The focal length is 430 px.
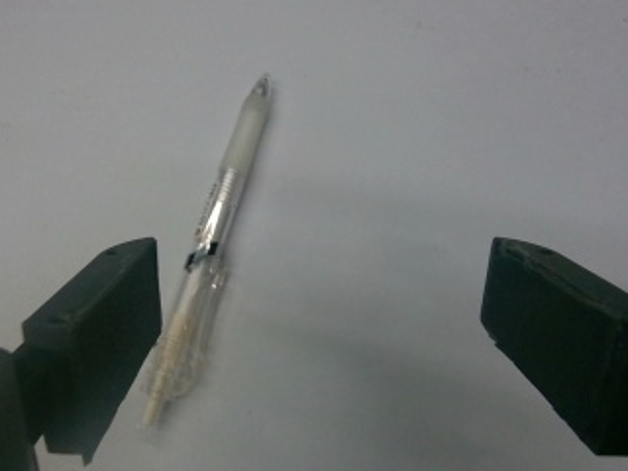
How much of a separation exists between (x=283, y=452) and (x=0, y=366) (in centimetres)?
9.9

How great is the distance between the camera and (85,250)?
0.167m

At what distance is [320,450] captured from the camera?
5.25 inches

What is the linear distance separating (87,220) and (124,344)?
0.379 ft

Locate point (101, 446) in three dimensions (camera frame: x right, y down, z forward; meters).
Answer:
(-0.071, 0.070, 0.136)

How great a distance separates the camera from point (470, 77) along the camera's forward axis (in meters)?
0.192

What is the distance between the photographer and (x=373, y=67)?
0.198 m

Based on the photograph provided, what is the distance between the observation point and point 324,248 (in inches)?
6.37

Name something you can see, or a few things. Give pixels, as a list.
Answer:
- slim clear plastic pen (210, 252)

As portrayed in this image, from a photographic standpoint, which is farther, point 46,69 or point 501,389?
point 46,69

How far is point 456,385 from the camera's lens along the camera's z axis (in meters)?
0.139

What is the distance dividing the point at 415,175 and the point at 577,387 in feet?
0.357

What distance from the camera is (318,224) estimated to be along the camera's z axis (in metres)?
0.166

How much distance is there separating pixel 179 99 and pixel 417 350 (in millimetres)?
152

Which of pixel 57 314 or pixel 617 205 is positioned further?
pixel 617 205

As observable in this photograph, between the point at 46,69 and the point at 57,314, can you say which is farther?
the point at 46,69

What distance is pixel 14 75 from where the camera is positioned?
0.709 feet

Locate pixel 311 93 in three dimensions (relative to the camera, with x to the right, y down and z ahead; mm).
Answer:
(-2, -65, 194)
